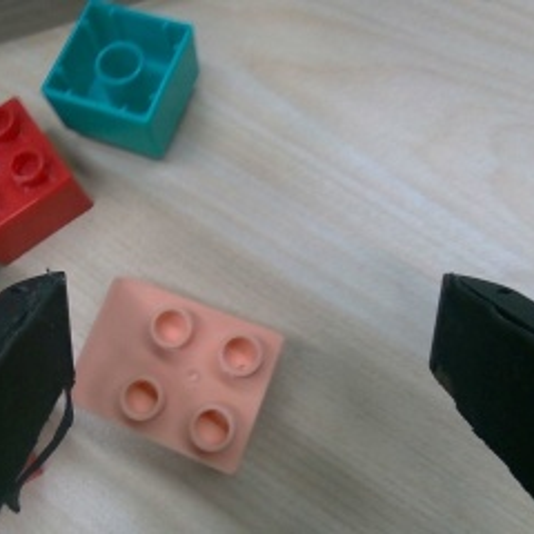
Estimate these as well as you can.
Query: With the gripper opened to 0.018 metres, will the pink brick fit between the fingers? Format: JSON
Result: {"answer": false}
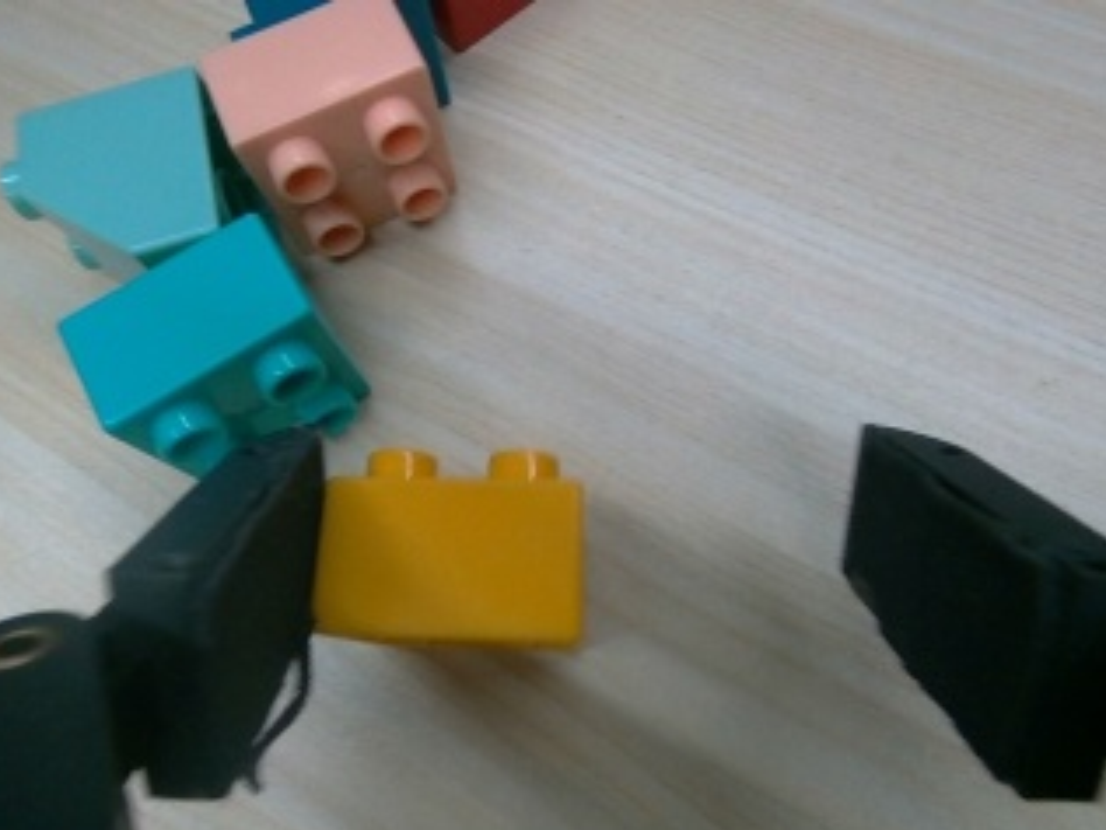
Query: With the gripper opened to 0.02 metres, will the lighter teal block @ (x=113, y=166) fit between the fingers? Format: JSON
Result: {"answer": false}
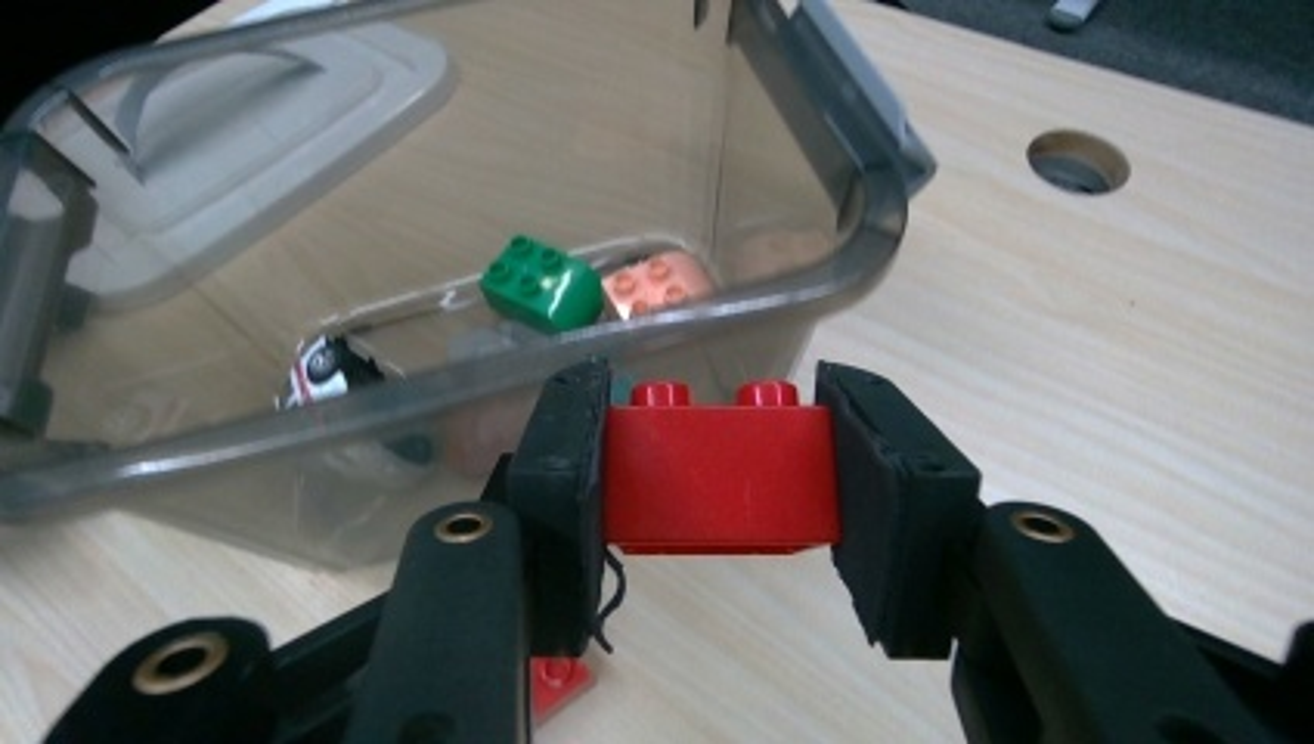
Query: With the gripper opened to 0.02 metres, will the green studded brick @ (x=543, y=280) fit between the fingers? Format: JSON
Result: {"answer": false}
